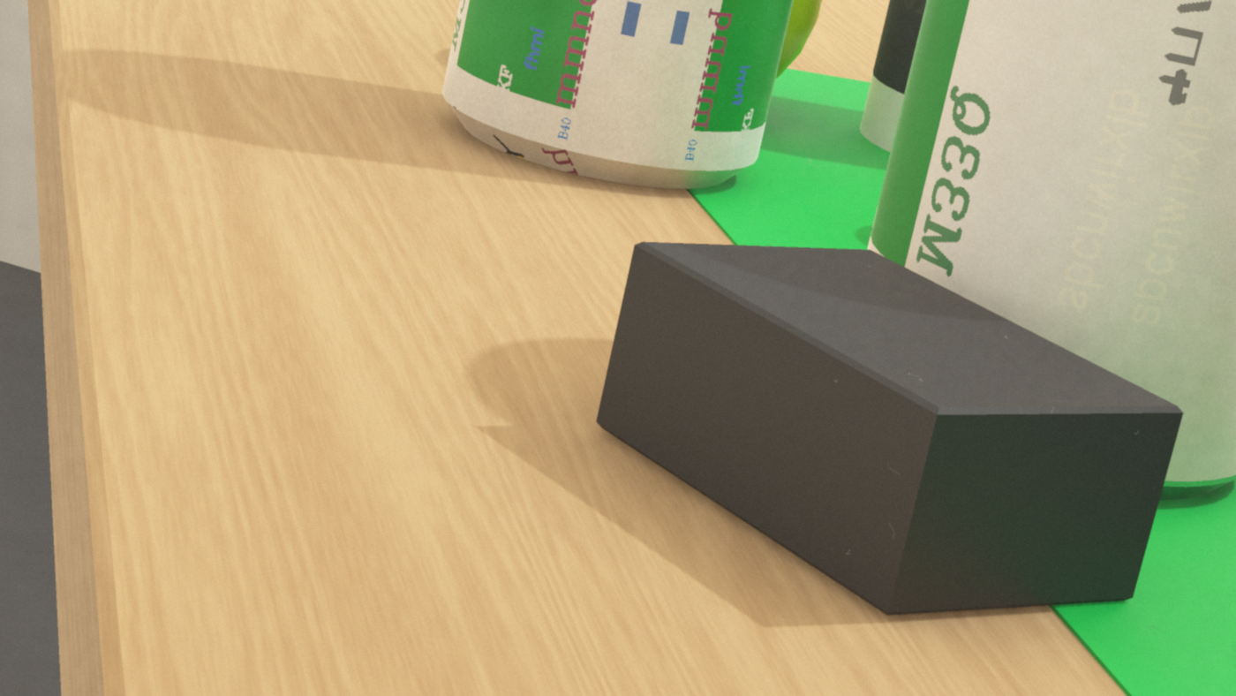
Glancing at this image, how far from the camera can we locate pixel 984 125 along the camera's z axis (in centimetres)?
48.7

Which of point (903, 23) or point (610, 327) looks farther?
point (903, 23)

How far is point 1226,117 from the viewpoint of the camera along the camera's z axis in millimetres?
476

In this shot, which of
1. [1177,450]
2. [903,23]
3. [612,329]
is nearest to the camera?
[1177,450]

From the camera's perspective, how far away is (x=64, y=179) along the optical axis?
563 mm

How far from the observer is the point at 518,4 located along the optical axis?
63.9cm

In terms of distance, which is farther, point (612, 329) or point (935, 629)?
point (612, 329)

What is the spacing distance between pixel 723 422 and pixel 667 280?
0.026 metres

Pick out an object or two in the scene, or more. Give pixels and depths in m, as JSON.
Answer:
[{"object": "box", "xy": [887, 427], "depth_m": 0.419}]

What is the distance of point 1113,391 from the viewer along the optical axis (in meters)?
0.439

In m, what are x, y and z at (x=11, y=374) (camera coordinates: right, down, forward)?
(-0.654, 0.028, 3.216)

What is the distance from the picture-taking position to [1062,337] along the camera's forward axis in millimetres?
486

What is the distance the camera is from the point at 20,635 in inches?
100.79

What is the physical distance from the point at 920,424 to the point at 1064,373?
40mm

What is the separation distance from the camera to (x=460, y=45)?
2.155 feet

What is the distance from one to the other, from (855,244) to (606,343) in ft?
0.413

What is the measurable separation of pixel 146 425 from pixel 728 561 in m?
0.087

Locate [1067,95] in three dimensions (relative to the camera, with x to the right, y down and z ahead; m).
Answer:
(0.072, -0.040, 0.478)
